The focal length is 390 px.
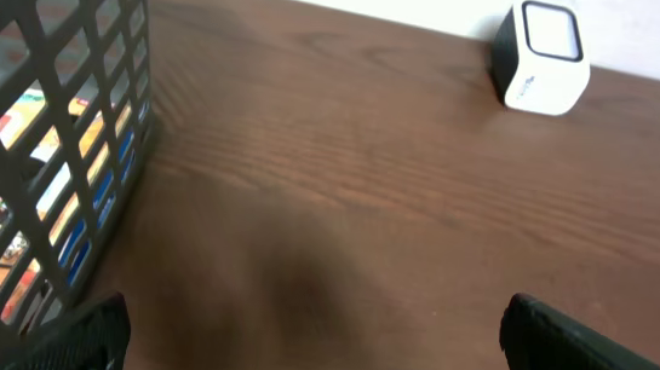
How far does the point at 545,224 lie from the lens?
0.37m

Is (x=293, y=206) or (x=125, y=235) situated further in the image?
(x=293, y=206)

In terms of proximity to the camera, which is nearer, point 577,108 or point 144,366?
point 144,366

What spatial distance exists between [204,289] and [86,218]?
9.5 centimetres

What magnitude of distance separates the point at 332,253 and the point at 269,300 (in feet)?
0.20

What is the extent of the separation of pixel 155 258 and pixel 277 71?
0.829ft

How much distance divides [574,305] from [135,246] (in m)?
0.34

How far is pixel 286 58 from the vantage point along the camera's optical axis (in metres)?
0.46

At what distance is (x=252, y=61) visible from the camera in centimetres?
44.6

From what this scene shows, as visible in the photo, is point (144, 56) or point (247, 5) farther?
point (247, 5)

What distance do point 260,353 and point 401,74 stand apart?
0.36m

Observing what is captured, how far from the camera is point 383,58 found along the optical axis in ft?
1.63

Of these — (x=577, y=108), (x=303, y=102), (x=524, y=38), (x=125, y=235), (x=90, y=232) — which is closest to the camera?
(x=90, y=232)

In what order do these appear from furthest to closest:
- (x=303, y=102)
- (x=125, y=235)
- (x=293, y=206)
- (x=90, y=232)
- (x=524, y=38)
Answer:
1. (x=524, y=38)
2. (x=303, y=102)
3. (x=293, y=206)
4. (x=125, y=235)
5. (x=90, y=232)

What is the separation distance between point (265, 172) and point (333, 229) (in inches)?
3.14

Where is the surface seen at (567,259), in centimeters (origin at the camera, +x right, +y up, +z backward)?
(20.7, -6.5, -35.2)

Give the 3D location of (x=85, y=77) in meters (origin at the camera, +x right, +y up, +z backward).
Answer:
(-0.110, 0.048, -0.169)

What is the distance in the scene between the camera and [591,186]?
41.9 cm

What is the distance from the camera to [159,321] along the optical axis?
253mm

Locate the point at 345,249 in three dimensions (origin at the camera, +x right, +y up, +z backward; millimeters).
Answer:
(12, -51, -315)

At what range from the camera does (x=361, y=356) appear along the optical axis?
0.27 meters

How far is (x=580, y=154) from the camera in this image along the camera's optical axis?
451 mm

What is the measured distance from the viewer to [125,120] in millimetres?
238
